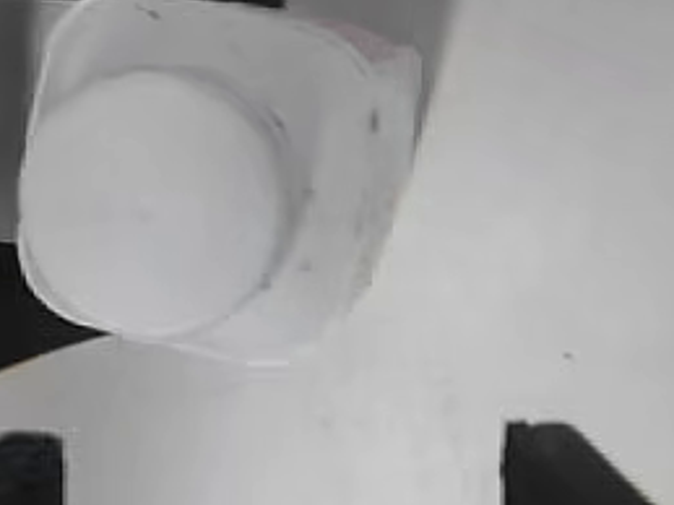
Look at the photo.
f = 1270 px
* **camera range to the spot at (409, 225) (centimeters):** 30
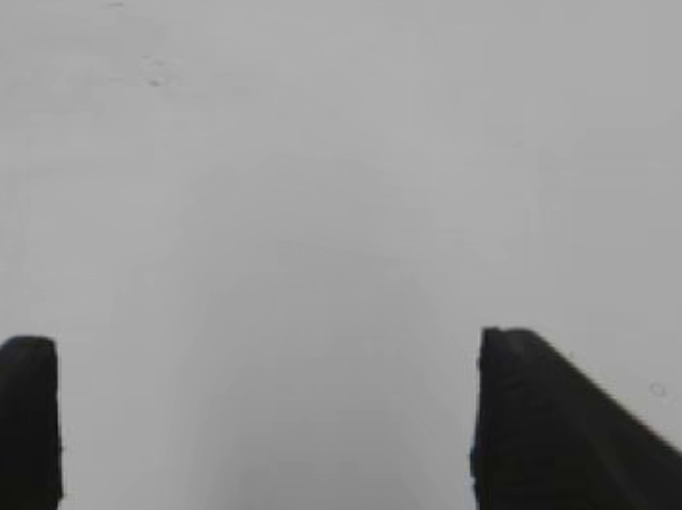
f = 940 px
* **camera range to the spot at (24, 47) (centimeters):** 48
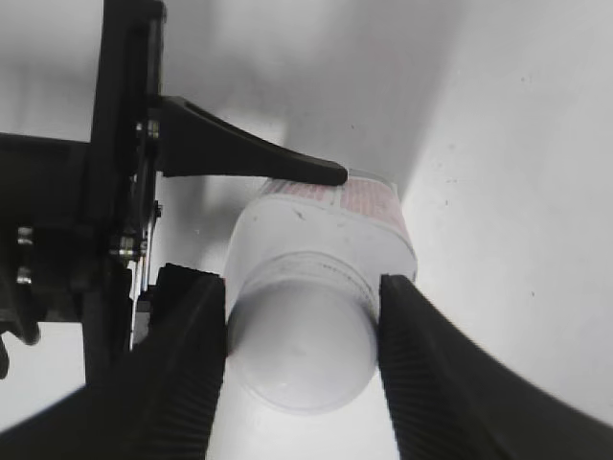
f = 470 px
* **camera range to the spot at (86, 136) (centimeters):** 24
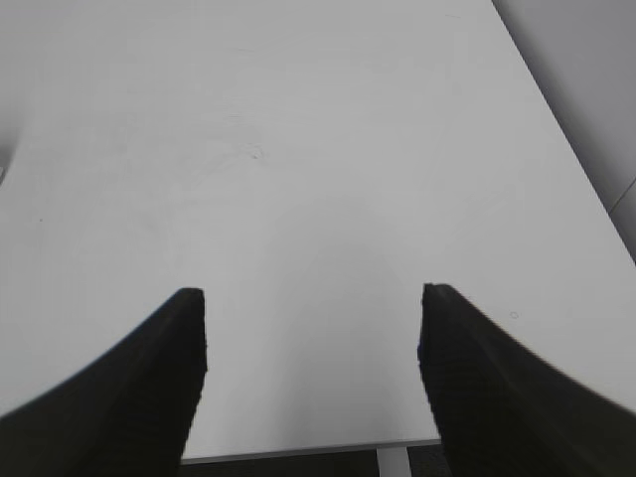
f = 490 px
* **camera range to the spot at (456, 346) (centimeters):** 10
